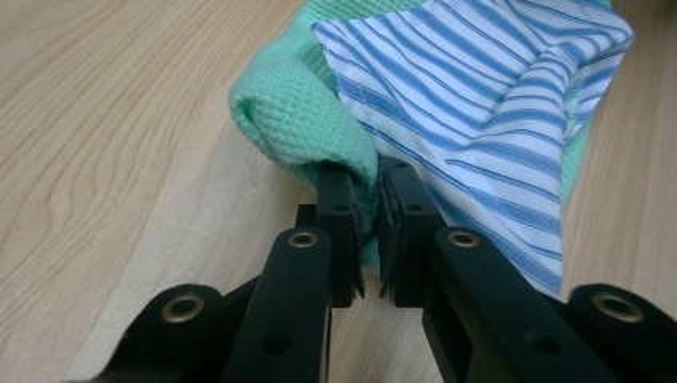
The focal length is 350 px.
**Looking at this photo, what's the depth of pixel column 205, row 254?**
The depth is 12.1 centimetres.

**Looking at this photo, what's the depth of pixel column 163, row 206?**
The depth is 12.7 centimetres.

**Looking at this photo, what's the depth of pixel column 650, row 296?**
The depth is 12.2 centimetres.

**Looking at this photo, what's the depth of pixel column 138, row 307?**
The depth is 11.2 centimetres.

